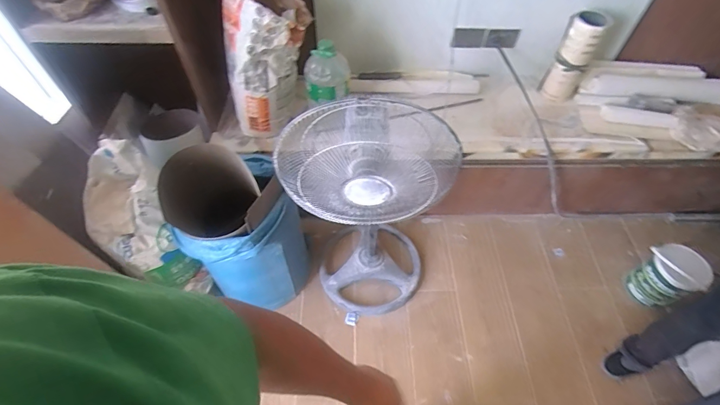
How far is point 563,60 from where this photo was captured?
4.282 ft

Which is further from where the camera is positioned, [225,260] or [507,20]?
[507,20]

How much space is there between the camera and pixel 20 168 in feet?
3.424

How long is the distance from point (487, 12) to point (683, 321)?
1.114 meters

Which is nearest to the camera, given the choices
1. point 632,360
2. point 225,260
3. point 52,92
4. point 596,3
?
point 225,260

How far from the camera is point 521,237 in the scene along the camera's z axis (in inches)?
60.89

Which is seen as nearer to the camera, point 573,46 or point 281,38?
point 281,38

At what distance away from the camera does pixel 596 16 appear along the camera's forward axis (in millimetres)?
1201

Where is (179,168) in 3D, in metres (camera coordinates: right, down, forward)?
(-0.493, -0.093, 1.032)

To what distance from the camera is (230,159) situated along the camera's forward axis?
1031 mm

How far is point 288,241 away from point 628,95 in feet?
4.310

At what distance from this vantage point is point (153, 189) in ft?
3.472

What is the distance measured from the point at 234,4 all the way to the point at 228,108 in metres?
0.391

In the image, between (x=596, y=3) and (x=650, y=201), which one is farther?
(x=650, y=201)

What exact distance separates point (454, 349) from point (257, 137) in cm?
100.7

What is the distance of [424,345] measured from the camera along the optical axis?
1323 mm

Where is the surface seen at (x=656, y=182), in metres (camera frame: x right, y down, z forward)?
(1.136, -0.078, 1.445)

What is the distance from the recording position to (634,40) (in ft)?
4.574

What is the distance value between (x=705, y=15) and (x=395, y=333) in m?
1.575

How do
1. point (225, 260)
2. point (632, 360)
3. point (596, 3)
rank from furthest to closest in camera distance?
point (596, 3), point (632, 360), point (225, 260)

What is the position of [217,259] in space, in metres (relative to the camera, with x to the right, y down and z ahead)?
(-0.384, 0.152, 1.015)

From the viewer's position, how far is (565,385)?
51.87 inches

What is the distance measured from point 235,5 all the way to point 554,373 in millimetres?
1587
